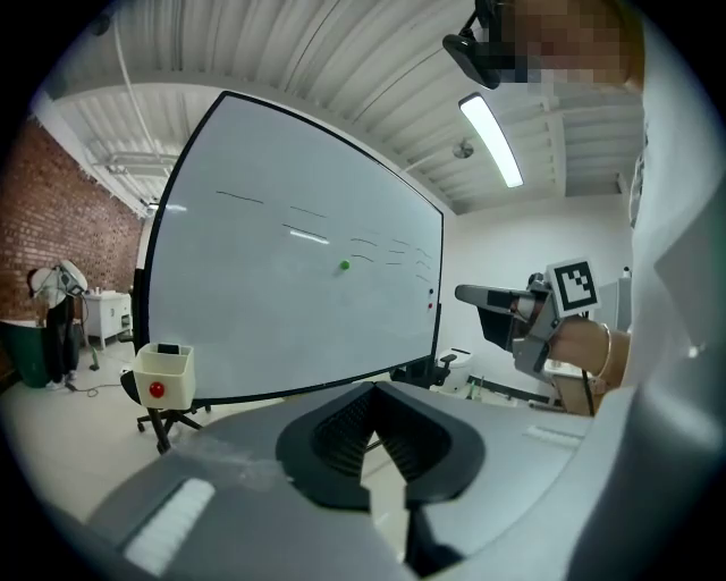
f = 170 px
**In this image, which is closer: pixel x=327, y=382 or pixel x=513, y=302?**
pixel x=513, y=302

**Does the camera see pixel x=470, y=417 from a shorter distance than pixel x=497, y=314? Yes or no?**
yes

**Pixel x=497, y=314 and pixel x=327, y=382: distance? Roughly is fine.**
about 53 cm

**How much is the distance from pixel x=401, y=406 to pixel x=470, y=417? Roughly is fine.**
about 3 cm

